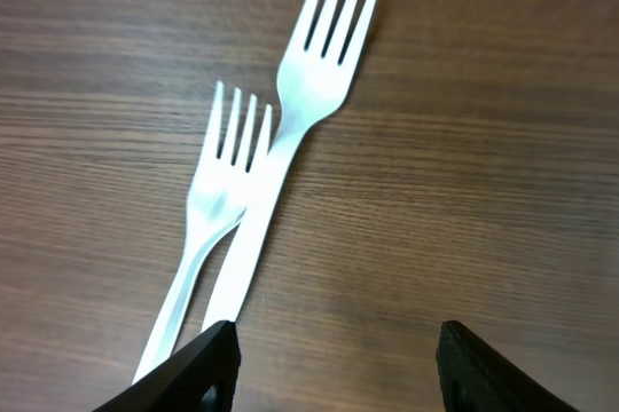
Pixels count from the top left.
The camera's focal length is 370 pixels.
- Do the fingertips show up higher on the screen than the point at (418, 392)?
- Yes.
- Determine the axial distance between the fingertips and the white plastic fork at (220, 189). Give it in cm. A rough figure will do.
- It's 7 centimetres.
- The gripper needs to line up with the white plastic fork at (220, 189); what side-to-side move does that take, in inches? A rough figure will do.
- Roughly 2 inches to the left for the white plastic fork at (220, 189).
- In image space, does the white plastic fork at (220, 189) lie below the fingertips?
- No.
